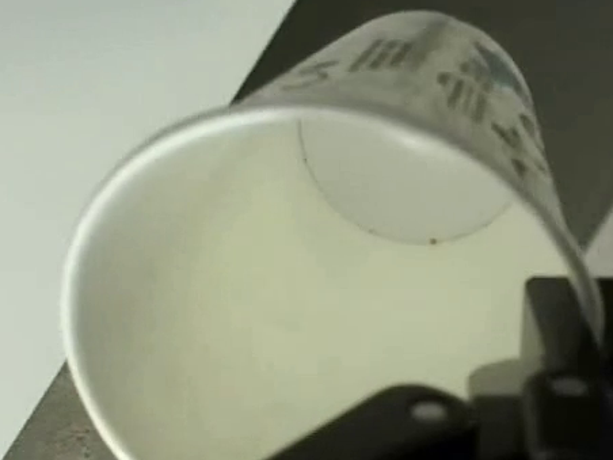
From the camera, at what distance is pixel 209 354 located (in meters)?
0.205

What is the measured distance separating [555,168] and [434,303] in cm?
45.4

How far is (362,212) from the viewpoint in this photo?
0.257m

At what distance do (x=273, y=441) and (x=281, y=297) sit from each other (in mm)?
38

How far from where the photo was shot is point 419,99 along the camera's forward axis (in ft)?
0.522

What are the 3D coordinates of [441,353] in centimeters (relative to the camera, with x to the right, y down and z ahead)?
(3.2, 2.9, 22.9)

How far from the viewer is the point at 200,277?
0.209 metres

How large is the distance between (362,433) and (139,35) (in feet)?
1.194

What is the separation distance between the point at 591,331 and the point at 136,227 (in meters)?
0.082

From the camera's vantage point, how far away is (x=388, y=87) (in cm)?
16.3

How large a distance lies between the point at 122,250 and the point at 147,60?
29.6 cm

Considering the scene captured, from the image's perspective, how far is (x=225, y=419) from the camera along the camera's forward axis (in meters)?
0.201

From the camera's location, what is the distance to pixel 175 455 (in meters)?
0.187

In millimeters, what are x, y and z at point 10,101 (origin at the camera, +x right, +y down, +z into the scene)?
(-122, -54, 426)

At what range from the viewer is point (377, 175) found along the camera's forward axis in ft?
0.822

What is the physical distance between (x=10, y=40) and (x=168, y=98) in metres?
0.085

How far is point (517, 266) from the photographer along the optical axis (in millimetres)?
240

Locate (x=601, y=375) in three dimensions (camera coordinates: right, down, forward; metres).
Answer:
(0.039, 0.019, 0.129)
